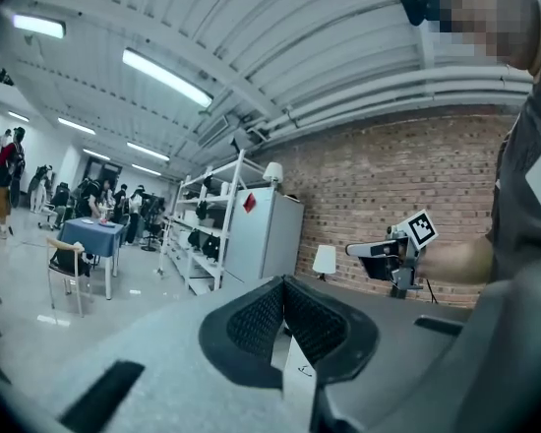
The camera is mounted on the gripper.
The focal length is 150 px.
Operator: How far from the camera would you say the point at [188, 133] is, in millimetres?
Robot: About 2814 mm from the camera.
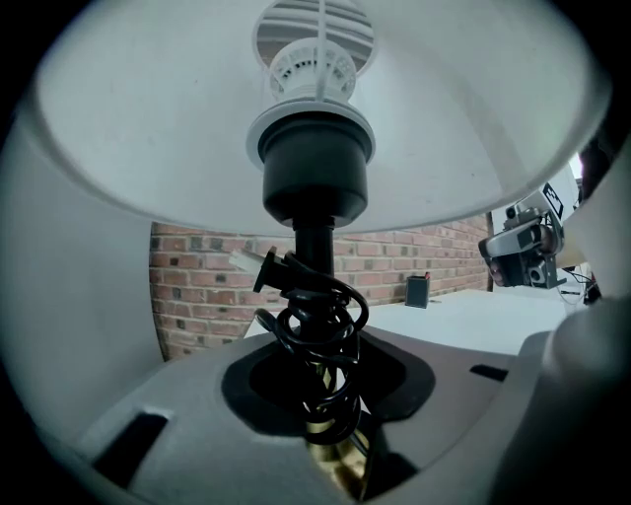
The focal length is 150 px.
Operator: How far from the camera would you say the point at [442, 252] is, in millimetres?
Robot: About 709 mm from the camera.
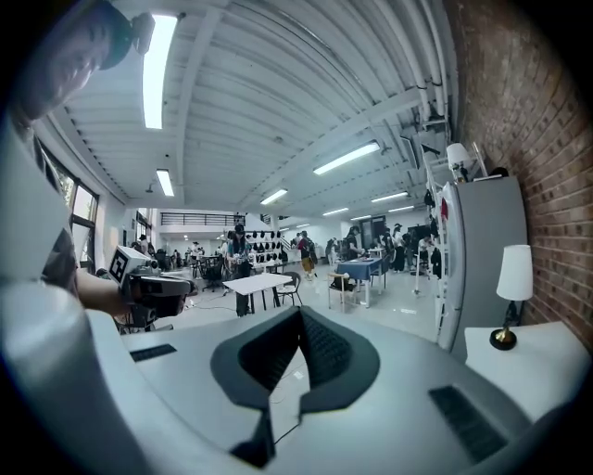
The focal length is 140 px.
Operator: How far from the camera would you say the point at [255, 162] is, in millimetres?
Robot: About 2591 mm from the camera.
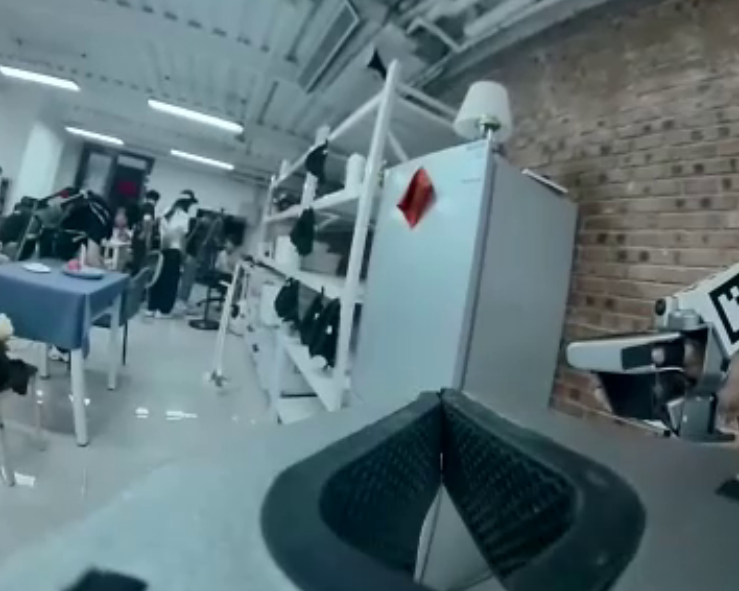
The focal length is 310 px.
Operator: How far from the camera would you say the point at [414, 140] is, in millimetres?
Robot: About 1537 mm from the camera.
